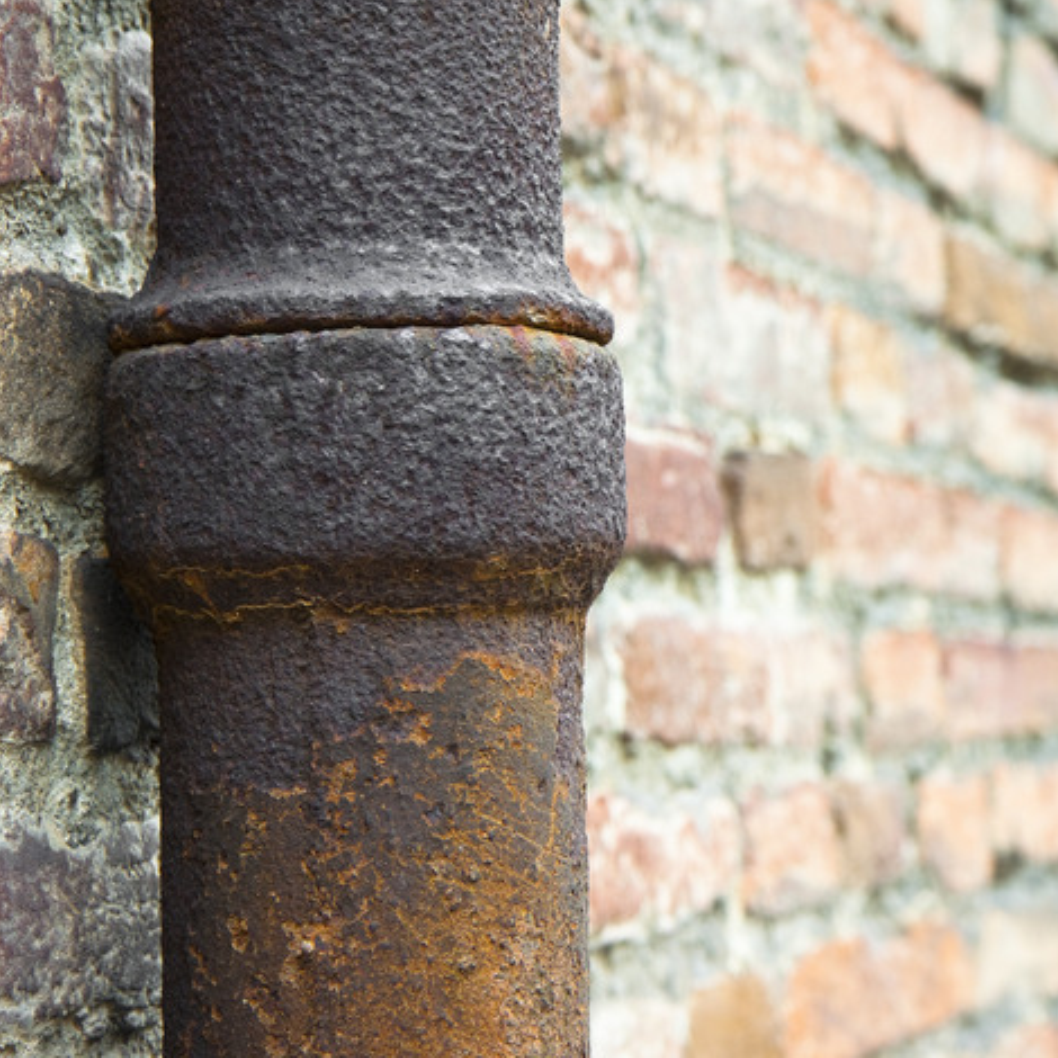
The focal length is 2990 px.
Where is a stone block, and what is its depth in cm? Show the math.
Pixel: (41, 377)
Edge pixels: (34, 275), (50, 482)
Size in the image = √((50 − 34)² + (482 − 275)²) = 208 px
Physical size ≈ 6.3 cm
Depth = focal length × physical size / size in the image = 2990 × 6.3 / 208 = 90.6 cm
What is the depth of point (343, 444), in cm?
84.5
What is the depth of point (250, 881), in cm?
86.0
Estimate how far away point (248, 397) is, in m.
0.851
